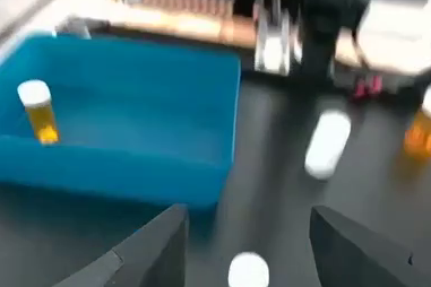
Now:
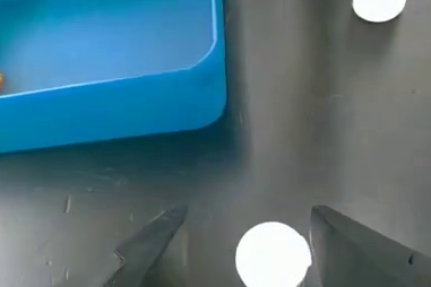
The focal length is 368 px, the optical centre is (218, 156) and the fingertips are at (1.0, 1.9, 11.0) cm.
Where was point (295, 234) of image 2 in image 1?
[264, 264]
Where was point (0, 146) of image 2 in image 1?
[53, 180]
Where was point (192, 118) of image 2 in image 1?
[197, 197]
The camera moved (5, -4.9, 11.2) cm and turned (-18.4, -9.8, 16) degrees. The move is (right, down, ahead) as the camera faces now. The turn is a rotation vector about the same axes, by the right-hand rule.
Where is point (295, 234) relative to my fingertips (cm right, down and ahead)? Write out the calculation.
Match in image 1: (264, 264)
Lens distortion: small
With the camera's turn undone = (264, 264) rotated by (18.4, 9.8, -16) degrees = (339, 120)
Parallax in y = 120 - 234 = -114 px
Pixels from centre = 120 - 156 = -36 px
Depth = (focal length * move down - pixels from centre * move ahead) / parallax = (368 * (-4.9) - (-36) * 11.2) / (-114) = (-1803.2 - (-403.2)) / (-114) = -1400 / (-114) = 12.3 cm
Right of the camera = (x - centre x) * depth / focal length = (295 - 218) * 12.3 / 368 = 2.6 cm
Down from the camera = (y - centre y) * depth / focal length = (234 - 156) * 12.3 / 368 = 2.6 cm
Offset = (right, down, depth) - fingertips = (2.6, 2.6, 12.3) - (1.0, 1.9, 11.0) = (1.6, 0.7, 1.3) cm
If I closed now, would that point be between the fingertips? maybe
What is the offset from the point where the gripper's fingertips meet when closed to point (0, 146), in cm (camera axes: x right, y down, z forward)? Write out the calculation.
Match in image 1: (53, 180)
Lens distortion: small
With the camera's turn undone = (53, 180) rotated by (18.4, 9.8, -16) degrees = (118, 98)
Parallax in x = 118 - 0 = 118 px
Pixels from centre = 118 - 218 = -100 px
Depth = (focal length * move right - pixels from centre * move ahead) / parallax = (368 * 5 - (-100) * 11.2) / 118 = (1840 - (-1120)) / 118 = 2960 / 118 = 25.1 cm
Right of the camera = (x - centre x) * depth / focal length = (0 - 218) * 25.1 / 368 = -14.9 cm
Down from the camera = (y - centre y) * depth / focal length = (146 - 156) * 25.1 / 368 = -0.7 cm
Offset = (right, down, depth) - fingertips = (-14.9, -0.7, 25.1) - (1.0, 1.9, 11.0) = (-15.9, -2.6, 14.1) cm
If I closed now, would that point be between the fingertips? no
